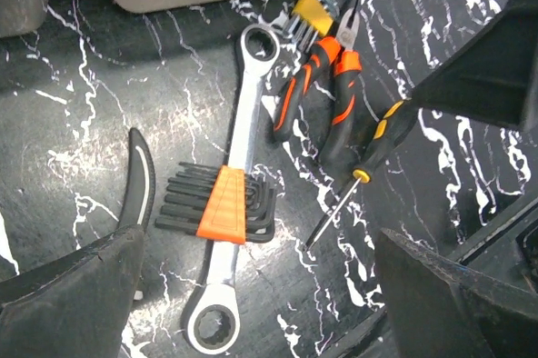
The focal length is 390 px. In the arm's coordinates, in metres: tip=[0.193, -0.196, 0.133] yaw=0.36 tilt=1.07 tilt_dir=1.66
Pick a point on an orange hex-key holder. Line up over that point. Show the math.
Orange hex-key holder: pixel (224, 204)
Where the gripper would land: (178, 237)
Gap right in the image ≈ 0.024 m
Gap up in the image ≈ 0.022 m
Image right, in the arm's axes = (cos(yaw), sin(yaw)) = (cos(0.36), sin(0.36)) = (0.936, 0.352)
Image up, in the arm's axes = (-sin(yaw), cos(yaw)) = (-0.352, 0.936)
Move = gap right × image right + gap up × image up = 0.024 × (0.936, 0.352) + 0.022 × (-0.352, 0.936) = (0.015, 0.029) m
New position = tip + move = (0.193, -0.196) + (0.015, 0.029) = (0.208, -0.167) m
Distance to move = √(0.015² + 0.029²) = 0.033 m
Lined up before moving (within 0.02 m)? 0.033 ≥ 0.02, so no
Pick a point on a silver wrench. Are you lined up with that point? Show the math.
Silver wrench: pixel (249, 104)
Where the gripper would land: (178, 237)
Gap right in the image ≈ 0.045 m
Gap up in the image ≈ 0.095 m
Image right, in the arm's axes = (cos(yaw), sin(yaw)) = (cos(0.36), sin(0.36)) = (0.936, 0.352)
Image up, in the arm's axes = (-sin(yaw), cos(yaw)) = (-0.352, 0.936)
Move = gap right × image right + gap up × image up = 0.045 × (0.936, 0.352) + 0.095 × (-0.352, 0.936) = (0.009, 0.105) m
New position = tip + move = (0.193, -0.196) + (0.009, 0.105) = (0.202, -0.091) m
Distance to move = √(0.009² + 0.105²) = 0.105 m
Lined up (within 0.02 m)? 0.105 ≥ 0.02, so no
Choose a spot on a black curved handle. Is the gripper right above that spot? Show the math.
Black curved handle: pixel (139, 178)
Where the gripper would land: (178, 237)
Gap right in the image ≈ -0.028 m
Gap up in the image ≈ 0.037 m
Image right, in the arm's axes = (cos(yaw), sin(yaw)) = (cos(0.36), sin(0.36)) = (0.936, 0.352)
Image up, in the arm's axes = (-sin(yaw), cos(yaw)) = (-0.352, 0.936)
Move = gap right × image right + gap up × image up = -0.028 × (0.936, 0.352) + 0.037 × (-0.352, 0.936) = (-0.039, 0.025) m
New position = tip + move = (0.193, -0.196) + (-0.039, 0.025) = (0.154, -0.171) m
Distance to move = √((-0.039)² + 0.025²) = 0.046 m
Lined up (within 0.02 m)? 0.046 ≥ 0.02, so no
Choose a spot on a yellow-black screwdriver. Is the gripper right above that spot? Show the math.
Yellow-black screwdriver: pixel (381, 132)
Where the gripper would land: (178, 237)
Gap right in the image ≈ 0.160 m
Gap up in the image ≈ 0.087 m
Image right, in the arm's axes = (cos(yaw), sin(yaw)) = (cos(0.36), sin(0.36)) = (0.936, 0.352)
Image up, in the arm's axes = (-sin(yaw), cos(yaw)) = (-0.352, 0.936)
Move = gap right × image right + gap up × image up = 0.160 × (0.936, 0.352) + 0.087 × (-0.352, 0.936) = (0.119, 0.138) m
New position = tip + move = (0.193, -0.196) + (0.119, 0.138) = (0.312, -0.058) m
Distance to move = √(0.119² + 0.138²) = 0.182 m
Lined up (within 0.02 m)? 0.182 ≥ 0.02, so no
